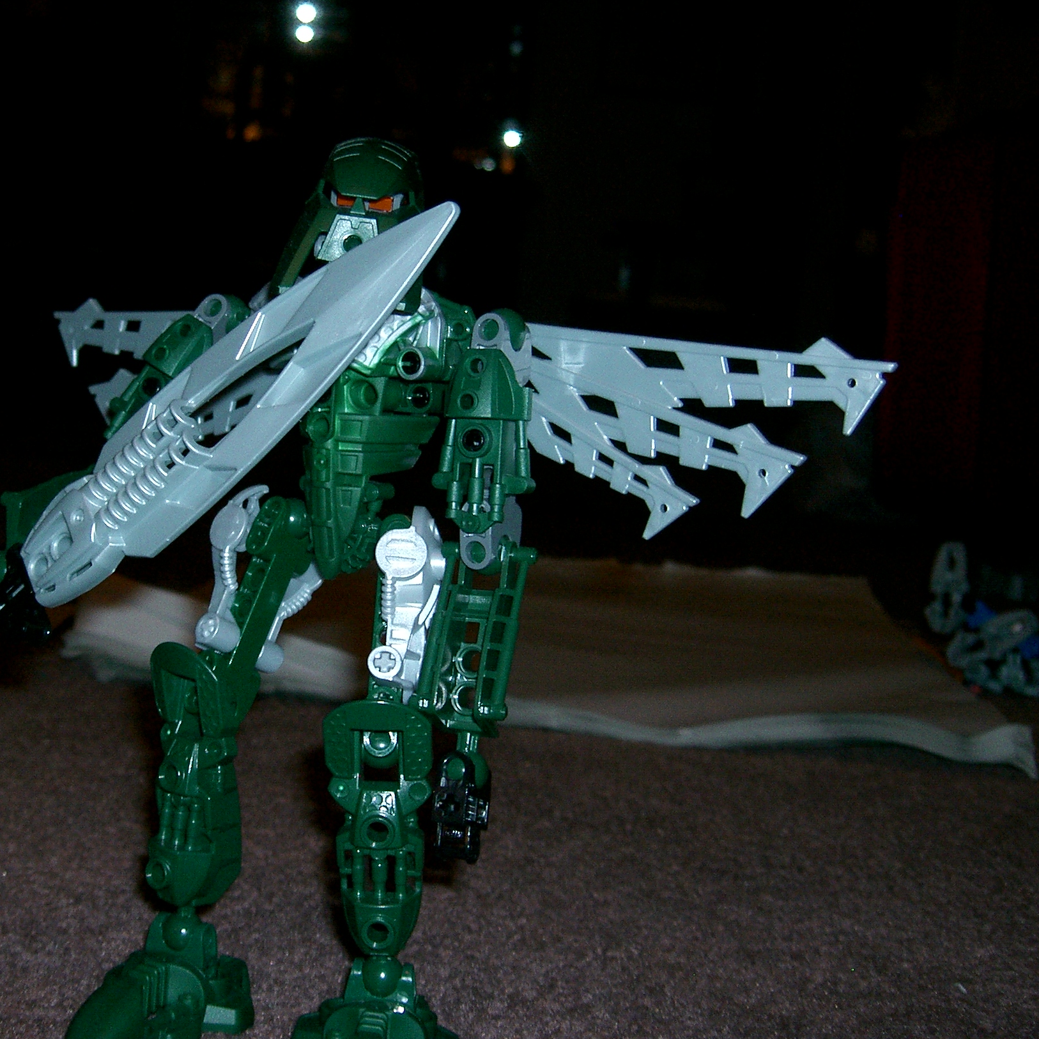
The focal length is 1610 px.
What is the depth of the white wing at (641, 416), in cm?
38.8
